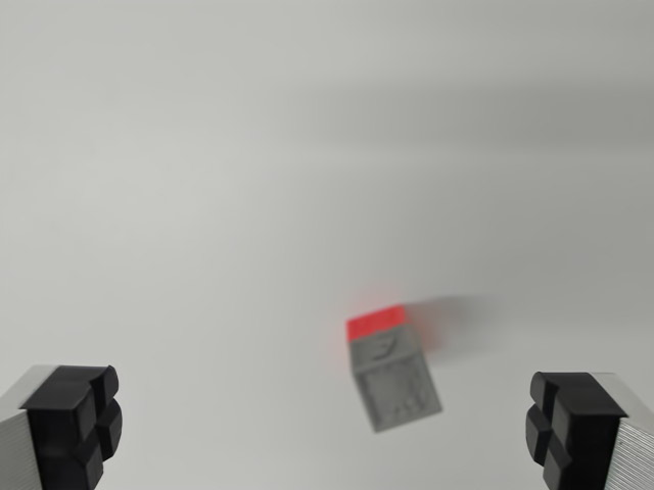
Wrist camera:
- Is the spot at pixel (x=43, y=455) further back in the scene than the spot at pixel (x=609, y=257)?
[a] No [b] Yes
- a
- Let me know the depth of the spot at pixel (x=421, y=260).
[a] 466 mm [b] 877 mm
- a
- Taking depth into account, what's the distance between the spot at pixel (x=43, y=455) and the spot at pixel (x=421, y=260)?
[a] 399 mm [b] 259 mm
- a
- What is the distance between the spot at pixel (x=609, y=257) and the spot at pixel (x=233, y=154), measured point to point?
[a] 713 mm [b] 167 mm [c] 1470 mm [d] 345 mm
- d
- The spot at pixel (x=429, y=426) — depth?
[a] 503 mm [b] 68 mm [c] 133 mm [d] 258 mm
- a
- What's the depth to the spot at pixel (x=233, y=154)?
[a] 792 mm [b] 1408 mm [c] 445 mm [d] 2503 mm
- c
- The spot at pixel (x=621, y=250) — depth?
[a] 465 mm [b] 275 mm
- a
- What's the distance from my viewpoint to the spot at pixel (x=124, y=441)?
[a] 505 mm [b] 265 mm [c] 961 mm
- a
